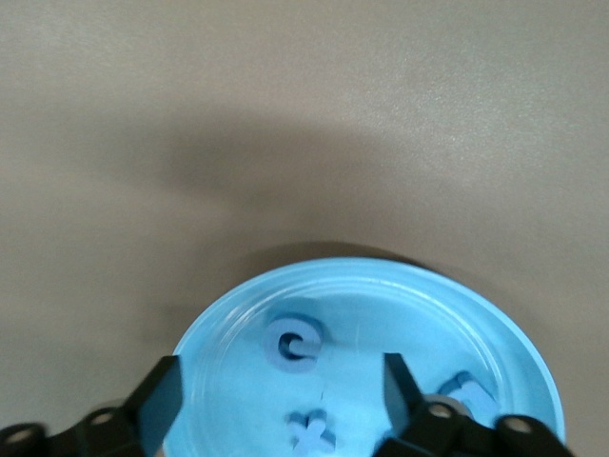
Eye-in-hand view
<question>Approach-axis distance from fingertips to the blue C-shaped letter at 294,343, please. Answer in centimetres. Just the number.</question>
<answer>2.8</answer>
